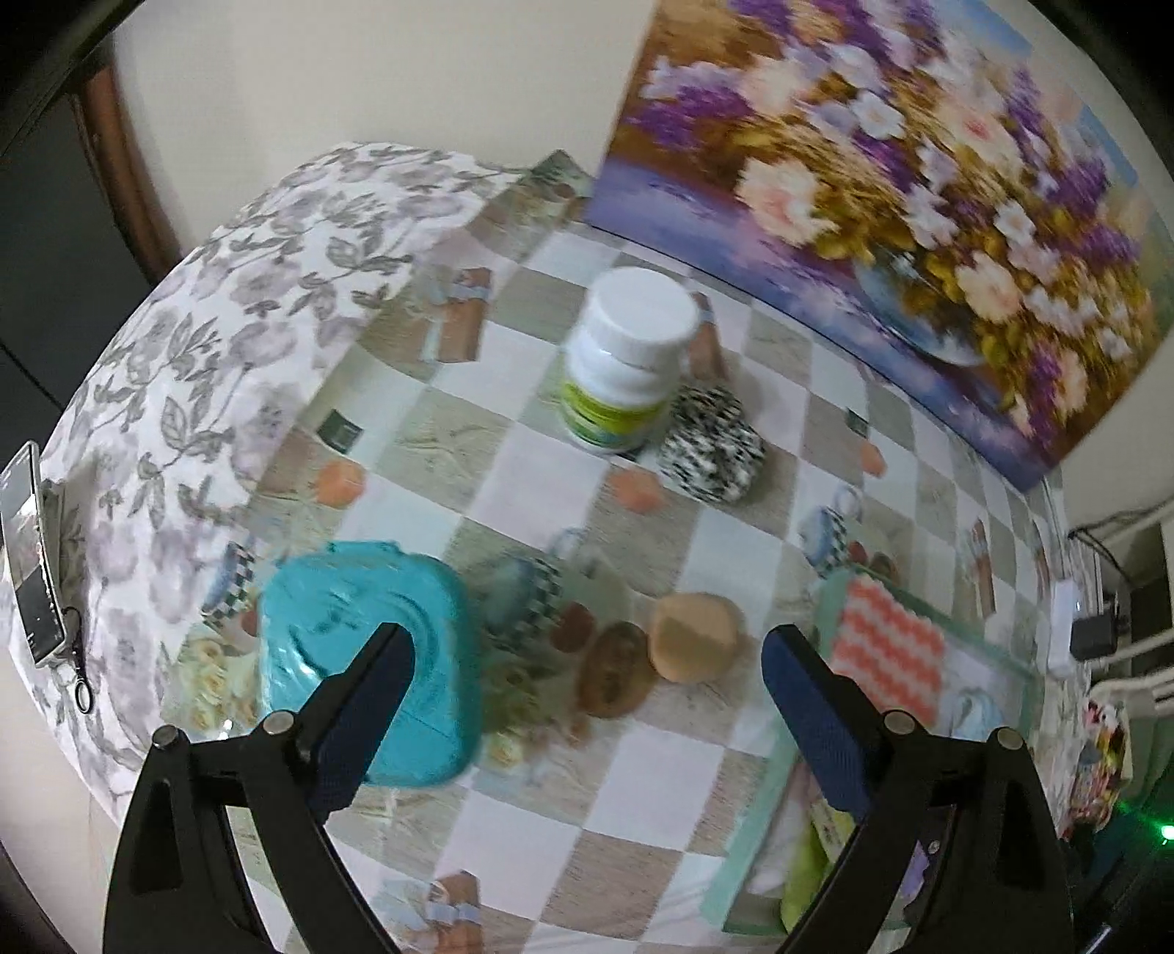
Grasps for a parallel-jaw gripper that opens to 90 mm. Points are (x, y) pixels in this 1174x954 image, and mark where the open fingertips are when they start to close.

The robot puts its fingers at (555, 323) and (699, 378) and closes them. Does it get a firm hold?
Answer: Yes

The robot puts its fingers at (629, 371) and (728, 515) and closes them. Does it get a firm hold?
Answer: No

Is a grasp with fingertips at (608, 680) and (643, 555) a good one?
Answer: No

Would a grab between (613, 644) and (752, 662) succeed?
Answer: Yes

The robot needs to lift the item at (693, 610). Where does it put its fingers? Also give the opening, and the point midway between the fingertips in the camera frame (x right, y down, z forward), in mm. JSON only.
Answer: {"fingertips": [[678, 576], [700, 699]], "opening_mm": 70, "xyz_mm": [57, 73, 233]}

